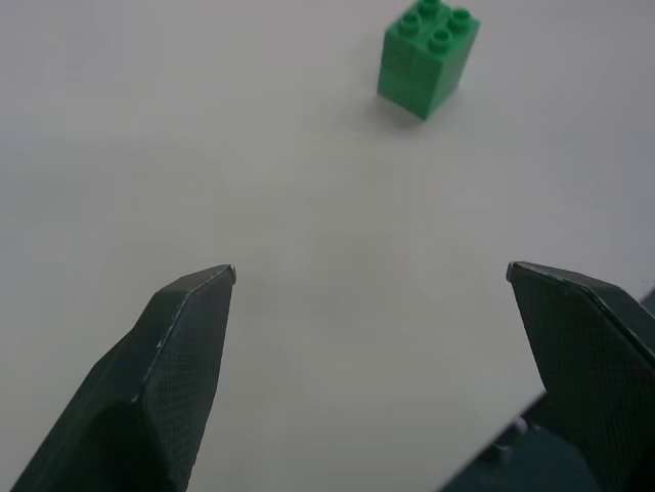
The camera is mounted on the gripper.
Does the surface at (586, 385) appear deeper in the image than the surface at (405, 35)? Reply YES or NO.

NO

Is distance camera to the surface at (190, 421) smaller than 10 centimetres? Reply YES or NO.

YES

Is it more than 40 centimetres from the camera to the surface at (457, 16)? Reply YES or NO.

NO

